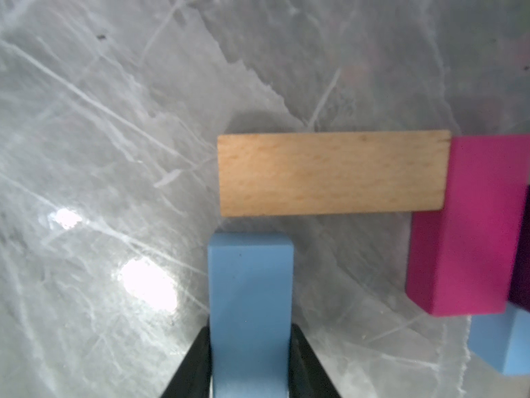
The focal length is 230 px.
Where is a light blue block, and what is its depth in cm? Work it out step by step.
Pixel: (249, 259)
Endpoints: (209, 319), (290, 319)
Span in pixels = 290 − 209 = 81 px
Actual span ≈ 2.8 cm
Distance = focal length × actual span / span in pixels = 230 × 2.8 / 81 = 8.0 cm
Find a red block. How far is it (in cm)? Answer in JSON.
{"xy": [465, 238], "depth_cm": 7.8}
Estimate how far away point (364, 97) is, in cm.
8.2
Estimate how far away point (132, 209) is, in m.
0.085
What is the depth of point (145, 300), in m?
0.092
